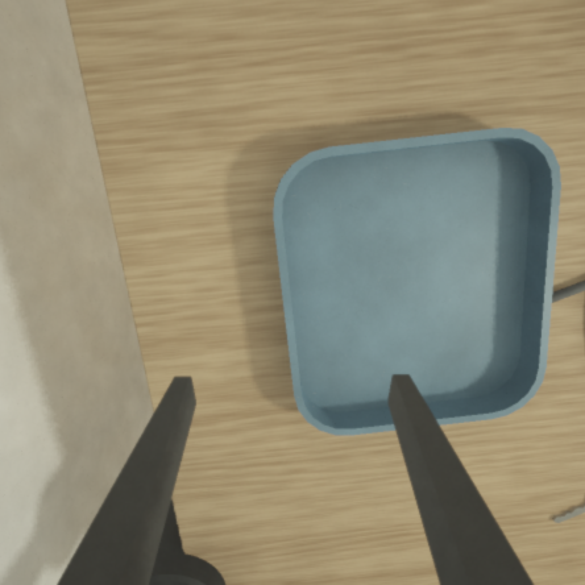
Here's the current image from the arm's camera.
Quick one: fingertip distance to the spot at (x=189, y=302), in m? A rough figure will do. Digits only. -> 0.16
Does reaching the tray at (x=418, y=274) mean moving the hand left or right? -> right
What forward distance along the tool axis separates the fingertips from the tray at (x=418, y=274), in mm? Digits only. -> 136
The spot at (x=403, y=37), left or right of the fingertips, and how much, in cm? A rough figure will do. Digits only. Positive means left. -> -7
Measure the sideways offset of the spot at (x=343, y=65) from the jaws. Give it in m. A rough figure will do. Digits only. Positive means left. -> -0.03
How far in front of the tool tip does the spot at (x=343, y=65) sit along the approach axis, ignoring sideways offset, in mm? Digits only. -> 170
